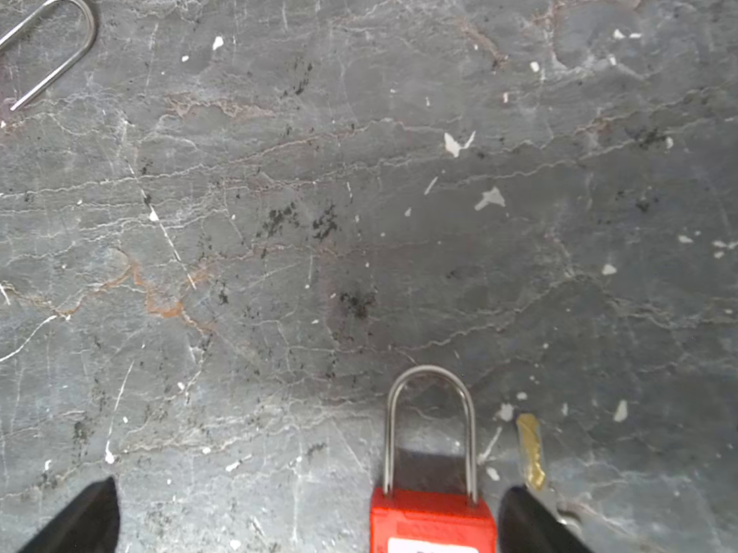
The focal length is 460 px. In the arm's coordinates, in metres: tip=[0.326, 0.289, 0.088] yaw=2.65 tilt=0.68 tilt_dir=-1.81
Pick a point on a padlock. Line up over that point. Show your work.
Padlock: pixel (432, 531)
Where the gripper would land: (345, 432)
Offset right in the picture ≈ 0.028 m
Offset up in the picture ≈ -0.023 m
Picture right, in the arm's axes = (cos(yaw), sin(yaw)) = (cos(2.65), sin(2.65)) = (-0.882, 0.472)
Picture up, in the arm's axes = (-sin(yaw), cos(yaw)) = (-0.472, -0.882)
Move = offset right × picture right + offset up × picture up = 0.028 × (-0.882, 0.472) + (-0.023) × (-0.472, -0.882) = (-0.014, 0.034) m
New position = tip + move = (0.326, 0.289) + (-0.014, 0.034) = (0.312, 0.323) m
Length of the move = √((-0.014)² + 0.034²) = 0.037 m
Lined up before the move (within 0.02 m)? 0.037 ≥ 0.02, so no
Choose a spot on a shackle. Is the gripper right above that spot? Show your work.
Shackle: pixel (410, 374)
Where the gripper would land: (345, 432)
Offset right in the picture ≈ 0.024 m
Offset up in the picture ≈ 0.021 m
Picture right, in the arm's axes = (cos(yaw), sin(yaw)) = (cos(2.65), sin(2.65)) = (-0.882, 0.472)
Picture up, in the arm's axes = (-sin(yaw), cos(yaw)) = (-0.472, -0.882)
Move = offset right × picture right + offset up × picture up = 0.024 × (-0.882, 0.472) + 0.021 × (-0.472, -0.882) = (-0.031, -0.007) m
New position = tip + move = (0.326, 0.289) + (-0.031, -0.007) = (0.295, 0.282) m
Length of the move = √((-0.031)² + (-0.007)²) = 0.032 m
Lined up (within 0.02 m)? 0.032 ≥ 0.02, so no
